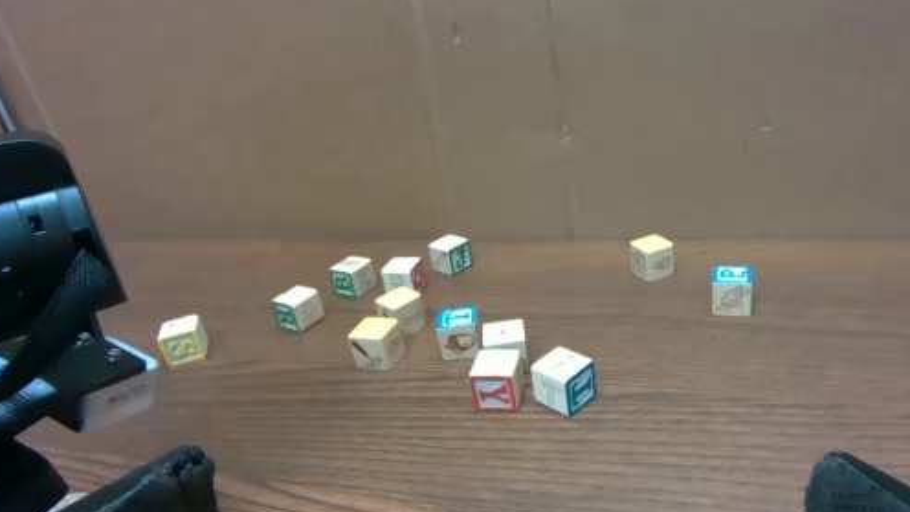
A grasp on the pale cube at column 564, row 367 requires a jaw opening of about 1.6 in.
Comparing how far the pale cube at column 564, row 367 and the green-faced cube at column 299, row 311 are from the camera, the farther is the green-faced cube.
